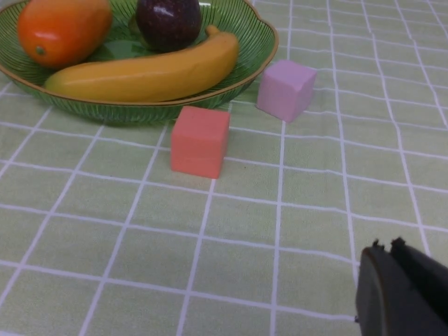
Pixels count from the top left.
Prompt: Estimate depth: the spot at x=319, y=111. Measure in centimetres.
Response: The spot at x=319, y=111 sits about 37.4 cm away.

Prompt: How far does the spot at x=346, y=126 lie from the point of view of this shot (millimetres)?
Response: Close to 360 mm.

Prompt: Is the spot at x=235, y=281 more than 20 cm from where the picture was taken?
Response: Yes

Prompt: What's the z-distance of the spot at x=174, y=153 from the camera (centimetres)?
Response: 29.0 cm, roughly.

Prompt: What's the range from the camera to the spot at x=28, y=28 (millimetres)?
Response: It's about 336 mm away.

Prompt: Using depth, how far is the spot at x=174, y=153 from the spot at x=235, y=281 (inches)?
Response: I get 3.9 in.

